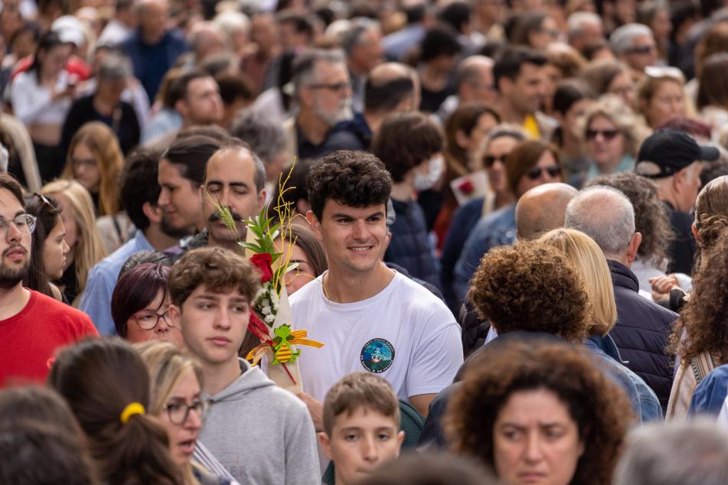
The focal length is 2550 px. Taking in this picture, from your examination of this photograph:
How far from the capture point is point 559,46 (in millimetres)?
25400

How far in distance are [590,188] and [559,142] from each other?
332 inches

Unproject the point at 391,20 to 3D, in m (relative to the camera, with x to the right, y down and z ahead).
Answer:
(0.34, -2.76, 31.67)

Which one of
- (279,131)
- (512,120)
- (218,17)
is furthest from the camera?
(218,17)

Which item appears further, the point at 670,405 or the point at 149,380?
the point at 670,405

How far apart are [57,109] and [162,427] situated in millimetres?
17108

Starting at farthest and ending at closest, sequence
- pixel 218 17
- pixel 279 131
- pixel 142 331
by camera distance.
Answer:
pixel 218 17 → pixel 279 131 → pixel 142 331

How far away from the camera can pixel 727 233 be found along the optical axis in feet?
32.4

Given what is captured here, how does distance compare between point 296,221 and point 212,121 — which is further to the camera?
point 212,121

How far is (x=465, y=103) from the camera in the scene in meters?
20.3

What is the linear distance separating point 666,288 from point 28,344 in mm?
3547

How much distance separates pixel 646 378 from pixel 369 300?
4.23 ft

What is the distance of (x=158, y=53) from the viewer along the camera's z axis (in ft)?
100.0

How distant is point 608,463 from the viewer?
7438 millimetres

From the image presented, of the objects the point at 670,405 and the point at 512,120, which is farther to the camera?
the point at 512,120

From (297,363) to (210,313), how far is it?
3.84 feet

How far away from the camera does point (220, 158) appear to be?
42.2ft

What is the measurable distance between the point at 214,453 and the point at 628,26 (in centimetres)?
1861

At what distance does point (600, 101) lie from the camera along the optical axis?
19.4m

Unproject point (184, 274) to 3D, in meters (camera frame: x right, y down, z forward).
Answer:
(-0.66, 0.12, 9.37)

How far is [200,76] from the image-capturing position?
20.6 metres

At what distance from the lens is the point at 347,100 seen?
2028cm

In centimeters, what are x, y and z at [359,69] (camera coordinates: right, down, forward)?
(-5, -170, 2504)
